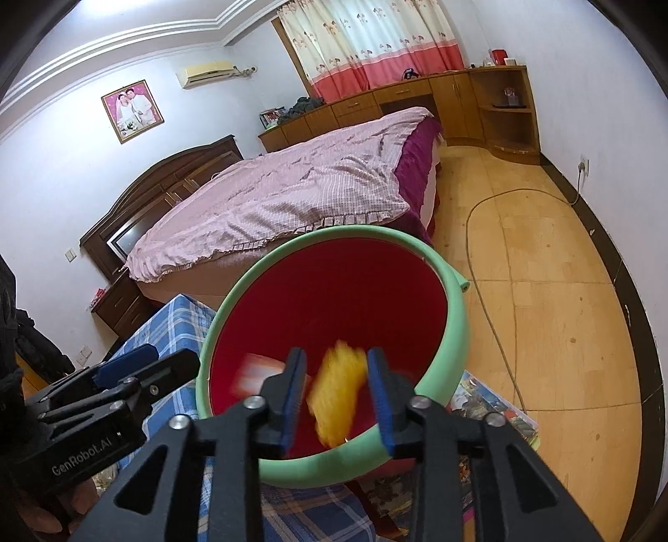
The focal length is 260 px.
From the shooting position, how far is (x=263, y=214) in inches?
28.39

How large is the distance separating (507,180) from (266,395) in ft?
6.17

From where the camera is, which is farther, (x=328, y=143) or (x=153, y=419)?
(x=328, y=143)

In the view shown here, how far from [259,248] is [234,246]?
0.408ft

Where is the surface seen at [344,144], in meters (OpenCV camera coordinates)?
(0.047, -0.731, 1.136)

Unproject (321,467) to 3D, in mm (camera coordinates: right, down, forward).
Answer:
(-7, 86, 102)

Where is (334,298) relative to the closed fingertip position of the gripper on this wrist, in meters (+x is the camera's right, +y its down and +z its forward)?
(-0.002, -0.026, 0.183)

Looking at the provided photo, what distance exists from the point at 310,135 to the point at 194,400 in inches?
125.70

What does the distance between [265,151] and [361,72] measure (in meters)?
1.69

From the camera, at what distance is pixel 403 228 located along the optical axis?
21.15 inches

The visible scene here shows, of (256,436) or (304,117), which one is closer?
(256,436)

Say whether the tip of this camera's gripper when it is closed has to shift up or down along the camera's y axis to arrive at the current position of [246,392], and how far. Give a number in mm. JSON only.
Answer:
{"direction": "down", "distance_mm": 68}

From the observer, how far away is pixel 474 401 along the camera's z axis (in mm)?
305

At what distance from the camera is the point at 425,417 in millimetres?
69

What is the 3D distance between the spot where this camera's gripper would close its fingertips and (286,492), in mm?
163

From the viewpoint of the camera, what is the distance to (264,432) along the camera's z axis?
0.07 m

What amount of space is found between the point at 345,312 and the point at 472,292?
732 mm

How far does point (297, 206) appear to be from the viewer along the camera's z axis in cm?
62.6

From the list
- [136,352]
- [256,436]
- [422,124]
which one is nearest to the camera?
[256,436]

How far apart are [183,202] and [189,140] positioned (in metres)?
0.93

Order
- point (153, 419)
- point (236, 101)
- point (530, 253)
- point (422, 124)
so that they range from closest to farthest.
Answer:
point (153, 419), point (530, 253), point (422, 124), point (236, 101)

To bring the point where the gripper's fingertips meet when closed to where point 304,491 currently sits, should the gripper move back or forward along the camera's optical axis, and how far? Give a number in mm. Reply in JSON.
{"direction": "forward", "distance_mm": 65}

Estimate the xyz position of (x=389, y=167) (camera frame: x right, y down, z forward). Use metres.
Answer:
(0.134, -0.302, 0.570)

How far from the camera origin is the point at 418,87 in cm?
186.1

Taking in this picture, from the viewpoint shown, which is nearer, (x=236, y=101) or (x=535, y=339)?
(x=535, y=339)

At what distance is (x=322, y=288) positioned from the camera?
306mm

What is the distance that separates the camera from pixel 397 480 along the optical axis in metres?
0.27
